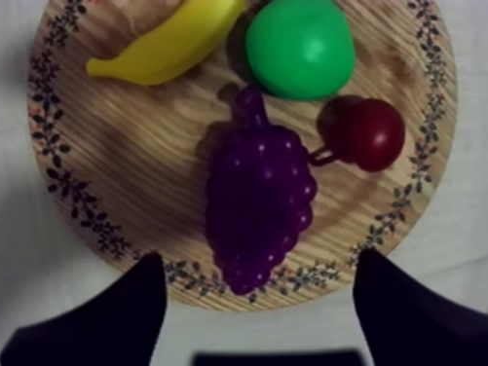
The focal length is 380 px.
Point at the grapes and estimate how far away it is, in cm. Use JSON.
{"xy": [259, 200], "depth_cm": 22.1}
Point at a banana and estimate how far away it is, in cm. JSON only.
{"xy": [169, 45], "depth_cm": 21.1}
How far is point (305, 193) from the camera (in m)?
0.228
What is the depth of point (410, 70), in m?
0.268
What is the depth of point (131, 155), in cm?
25.1
